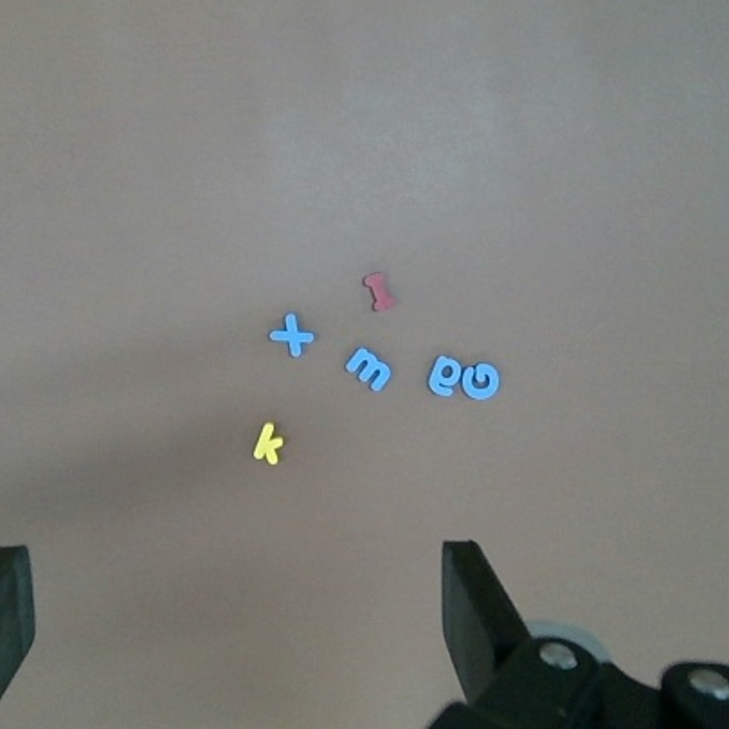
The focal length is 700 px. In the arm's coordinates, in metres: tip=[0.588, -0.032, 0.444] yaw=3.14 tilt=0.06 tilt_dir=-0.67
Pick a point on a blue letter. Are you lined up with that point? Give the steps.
Blue letter: at (362, 364)
Where the gripper would land: (291, 328)
Gap right in the image ≈ 0.061 m
Gap up in the image ≈ -0.032 m
Image right, in the arm's axes = (cos(yaw), sin(yaw)) = (cos(3.14), sin(3.14)) = (-1.000, 0.002)
Image up, in the arm's axes = (-sin(yaw), cos(yaw)) = (-0.002, -1.000)
Move = gap right × image right + gap up × image up = 0.061 × (-1.000, 0.002) + (-0.032) × (-0.002, -1.000) = (-0.061, 0.032) m
Goal = tip + move = (0.588, -0.032) + (-0.061, 0.032) = (0.527, 0.000) m
Distance to move = √((-0.061)² + 0.032²) = 0.069 m
Lined up (within 0.02 m)? 0.069 ≥ 0.02, so no
